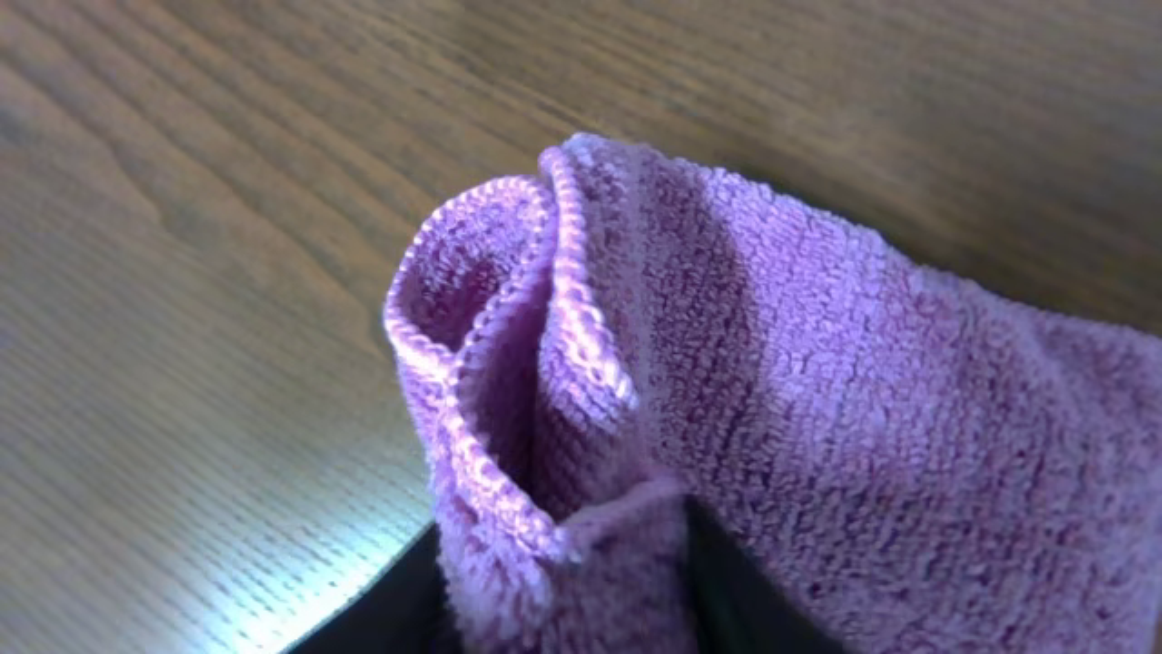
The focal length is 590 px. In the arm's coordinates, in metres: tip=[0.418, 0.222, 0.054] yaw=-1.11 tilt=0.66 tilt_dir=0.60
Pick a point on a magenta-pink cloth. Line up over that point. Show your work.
Magenta-pink cloth: at (672, 338)
Where the gripper would land: (574, 540)
Offset right in the image ~ 0.018 m
Offset up in the image ~ 0.041 m
Image right, in the arm's axes = (cos(yaw), sin(yaw)) = (cos(-1.11), sin(-1.11)) = (0.445, -0.896)
Image up, in the arm's axes = (-sin(yaw), cos(yaw)) = (0.896, 0.445)
Move = offset right * image right + offset up * image up = 0.018 * (0.445, -0.896) + 0.041 * (0.896, 0.445) = (0.045, 0.002) m
Target = tip + move = (0.418, 0.222) + (0.045, 0.002) = (0.463, 0.224) m
Length of the move = sqrt(0.045**2 + 0.002**2) = 0.045 m
Lined up to begin with (within 0.02 m)? 0.045 >= 0.02, so no
